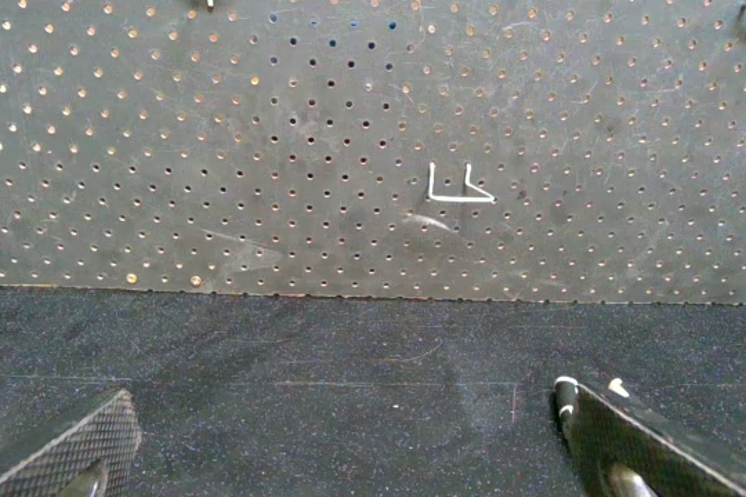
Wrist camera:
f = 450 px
Straight-line range from the fingertips to the pegboard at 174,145: 10.9 inches.
The lateral move that lines the hand up with the hook at 486,199 is 4.0 inches right.
The along-axis distance from the fingertips to the hook at 486,199 works out to 9.8 inches.
